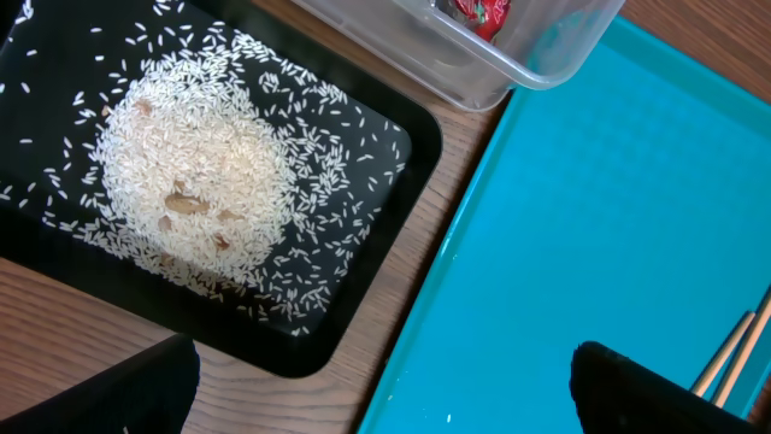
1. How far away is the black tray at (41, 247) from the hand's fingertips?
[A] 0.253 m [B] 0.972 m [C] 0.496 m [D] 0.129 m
A
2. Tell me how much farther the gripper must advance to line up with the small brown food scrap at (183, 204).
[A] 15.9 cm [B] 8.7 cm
A
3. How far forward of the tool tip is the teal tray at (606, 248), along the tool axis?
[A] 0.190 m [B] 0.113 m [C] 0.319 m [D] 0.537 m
A
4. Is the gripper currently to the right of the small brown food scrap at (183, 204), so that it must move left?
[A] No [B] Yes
B
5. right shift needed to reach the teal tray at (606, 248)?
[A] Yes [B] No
A
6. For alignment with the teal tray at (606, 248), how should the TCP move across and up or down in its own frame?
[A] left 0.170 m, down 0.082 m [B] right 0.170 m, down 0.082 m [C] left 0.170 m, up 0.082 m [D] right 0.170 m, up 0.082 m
B
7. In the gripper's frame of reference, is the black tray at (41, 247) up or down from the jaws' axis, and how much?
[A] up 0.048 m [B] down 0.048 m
B
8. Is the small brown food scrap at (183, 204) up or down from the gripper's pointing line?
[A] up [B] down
B
